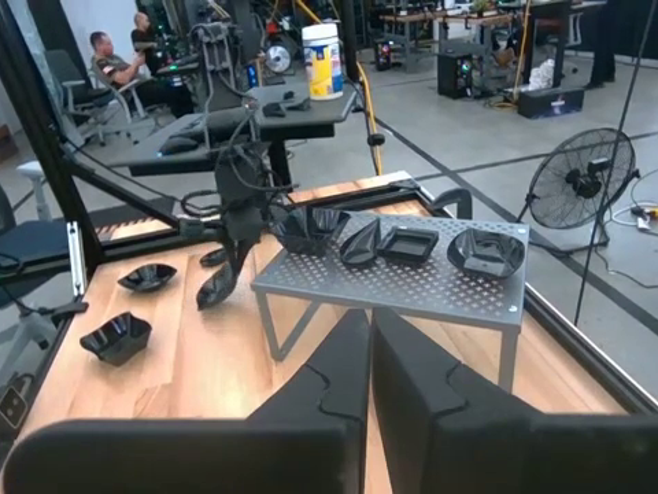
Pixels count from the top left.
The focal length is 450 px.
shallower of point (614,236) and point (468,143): point (614,236)
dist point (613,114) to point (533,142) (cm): 97
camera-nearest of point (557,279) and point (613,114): point (557,279)
